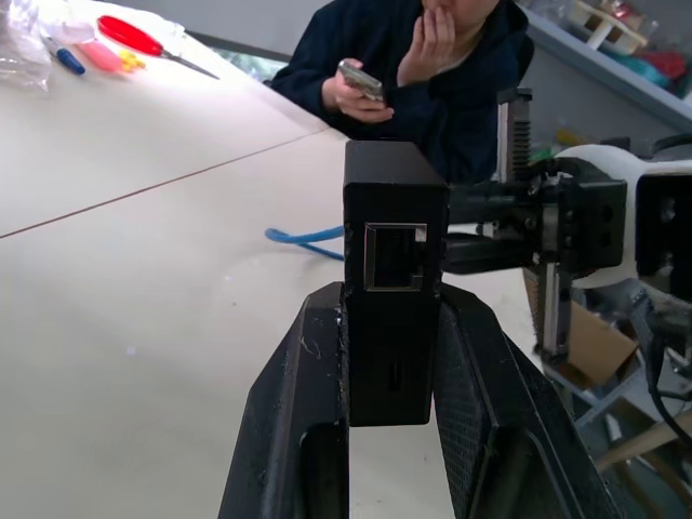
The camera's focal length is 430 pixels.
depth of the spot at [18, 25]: 14.8 in
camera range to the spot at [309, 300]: 3.4 in
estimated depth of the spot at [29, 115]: 13.1 in
